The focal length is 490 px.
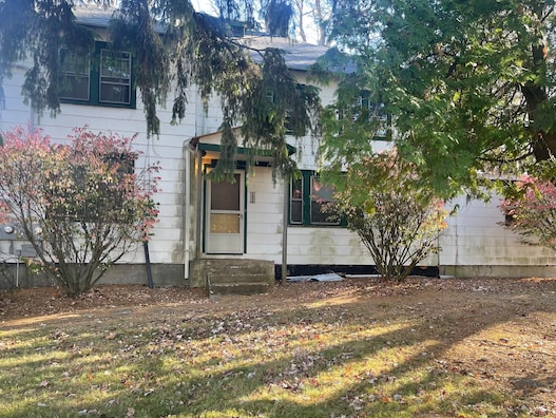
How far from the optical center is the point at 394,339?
19.2 ft

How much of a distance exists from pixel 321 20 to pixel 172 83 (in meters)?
3.05

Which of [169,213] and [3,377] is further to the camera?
[169,213]

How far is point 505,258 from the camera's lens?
545 inches

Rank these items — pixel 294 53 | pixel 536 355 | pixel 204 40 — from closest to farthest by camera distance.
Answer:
pixel 536 355, pixel 204 40, pixel 294 53

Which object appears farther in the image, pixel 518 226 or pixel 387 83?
pixel 518 226

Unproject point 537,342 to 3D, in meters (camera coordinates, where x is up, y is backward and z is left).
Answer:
(-1.63, -5.85, -3.18)

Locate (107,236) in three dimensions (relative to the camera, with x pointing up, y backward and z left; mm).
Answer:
(-540, -9419, 3282)

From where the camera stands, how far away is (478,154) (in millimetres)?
5656

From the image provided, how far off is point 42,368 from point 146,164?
265 inches

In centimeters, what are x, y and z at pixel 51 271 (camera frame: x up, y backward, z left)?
(-119, -926, 428)

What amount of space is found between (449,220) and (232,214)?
5.94 metres

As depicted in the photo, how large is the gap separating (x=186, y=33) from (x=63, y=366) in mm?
4272

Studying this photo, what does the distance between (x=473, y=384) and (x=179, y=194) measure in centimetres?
830

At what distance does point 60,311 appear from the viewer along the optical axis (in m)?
8.49

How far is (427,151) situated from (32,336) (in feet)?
18.1

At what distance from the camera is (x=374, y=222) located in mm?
10521

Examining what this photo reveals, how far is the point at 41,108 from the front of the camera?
21.1 feet

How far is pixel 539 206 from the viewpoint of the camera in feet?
37.1

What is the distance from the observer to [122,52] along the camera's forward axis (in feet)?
22.2

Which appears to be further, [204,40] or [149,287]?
[149,287]

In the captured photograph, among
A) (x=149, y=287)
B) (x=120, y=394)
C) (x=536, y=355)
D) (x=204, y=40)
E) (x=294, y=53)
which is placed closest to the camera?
(x=120, y=394)

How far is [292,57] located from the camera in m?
12.9
